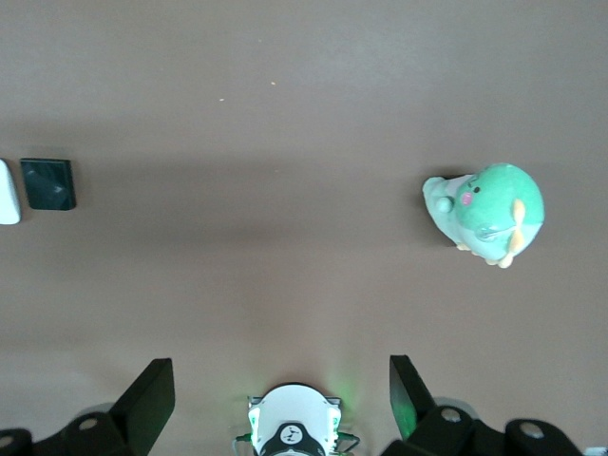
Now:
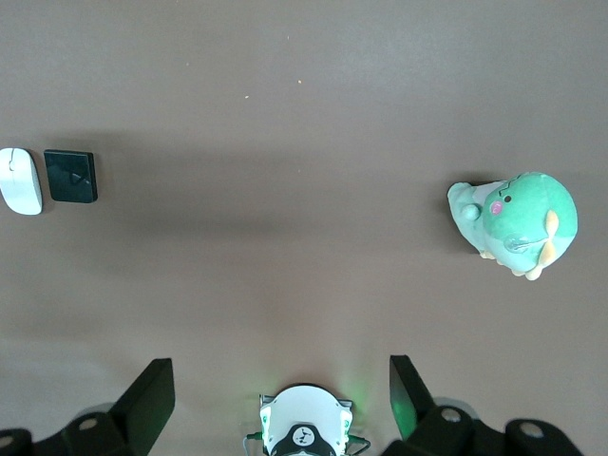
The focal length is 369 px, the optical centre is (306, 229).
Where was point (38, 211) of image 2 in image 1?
[16, 220]
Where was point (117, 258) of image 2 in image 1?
[99, 265]
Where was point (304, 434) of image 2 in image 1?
[292, 432]
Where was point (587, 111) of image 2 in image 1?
[551, 104]
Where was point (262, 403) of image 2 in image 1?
[251, 404]
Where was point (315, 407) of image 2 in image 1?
[303, 405]
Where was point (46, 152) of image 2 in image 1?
[22, 161]
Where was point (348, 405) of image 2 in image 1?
[336, 402]
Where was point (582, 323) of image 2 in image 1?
[559, 310]
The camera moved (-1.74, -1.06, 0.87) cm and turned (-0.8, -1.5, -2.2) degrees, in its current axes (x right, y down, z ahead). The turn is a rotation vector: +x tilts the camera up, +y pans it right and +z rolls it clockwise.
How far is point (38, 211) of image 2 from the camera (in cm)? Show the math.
In image 1: (16, 220)
Lens distortion: small
With the camera's turn undone = (16, 220) rotated by (0.8, 1.5, 2.2) degrees = (32, 204)
Shift in y = 204 - 211 = -7 px, too small to triangulate
Depth by eye ≈ 62.5 cm
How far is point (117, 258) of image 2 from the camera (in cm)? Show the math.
In image 1: (99, 265)
Lens distortion: small
With the camera's turn undone = (99, 265) rotated by (0.8, 1.5, 2.2) degrees = (111, 252)
Shift in x = 111 - 117 = -6 px, too small to triangulate
Depth by eye ≈ 66.0 cm
